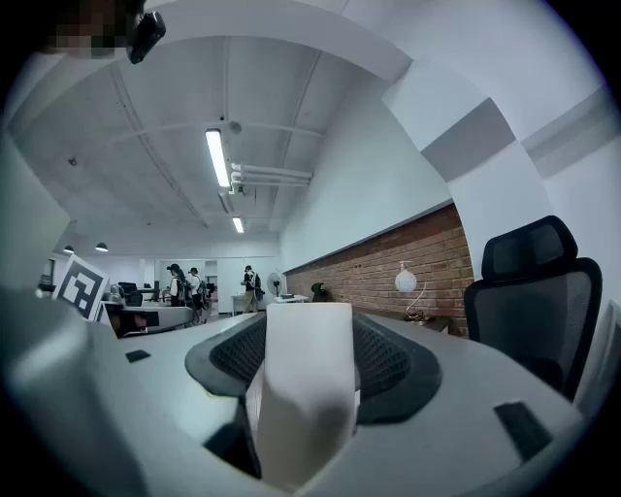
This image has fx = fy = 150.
**Question:** Give me the range from the camera to the spot at (253,176).
[a] 108 cm
[b] 210 cm
**Answer:** b

**Question:** From the camera's viewpoint, is the spot at (258,259) closer in than the spot at (310,194)?
[a] No
[b] Yes
**Answer:** a

**Question:** Find the distance between the spot at (377,254) and the camera.
[a] 90 cm
[b] 128 cm
**Answer:** b

**Question:** The spot at (229,267) vs the spot at (371,244): is the first one nearer the camera?
[a] No
[b] Yes
**Answer:** a

**Question:** Please tell me the depth of the spot at (300,204) as seen from the camera.
[a] 303 cm
[b] 451 cm
**Answer:** a

**Question:** how far between the spot at (377,254) and the spot at (253,176)
[a] 209 cm
[b] 70 cm
[c] 121 cm
**Answer:** a

